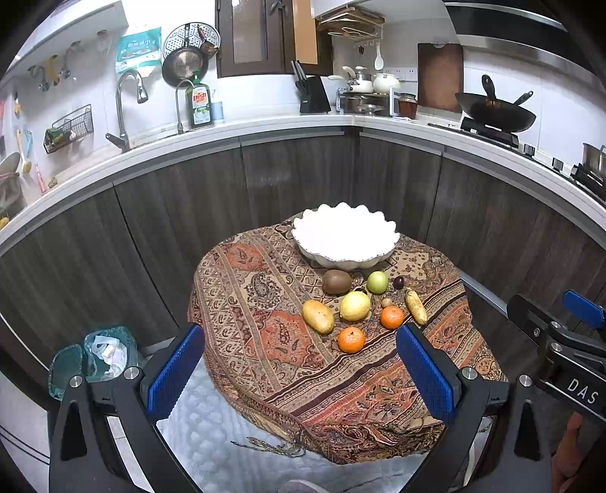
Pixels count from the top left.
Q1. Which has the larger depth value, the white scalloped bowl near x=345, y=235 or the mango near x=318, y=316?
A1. The white scalloped bowl lies farther out.

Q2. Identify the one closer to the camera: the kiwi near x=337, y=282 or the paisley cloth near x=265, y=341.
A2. That would be the paisley cloth.

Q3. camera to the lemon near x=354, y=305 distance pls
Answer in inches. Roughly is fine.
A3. 16 inches.

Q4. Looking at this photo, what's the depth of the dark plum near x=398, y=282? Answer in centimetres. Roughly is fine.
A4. Maybe 50 centimetres.

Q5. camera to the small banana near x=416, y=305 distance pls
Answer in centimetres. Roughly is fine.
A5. It's about 43 centimetres away.

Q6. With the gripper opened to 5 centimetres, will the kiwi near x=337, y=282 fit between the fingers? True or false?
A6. false

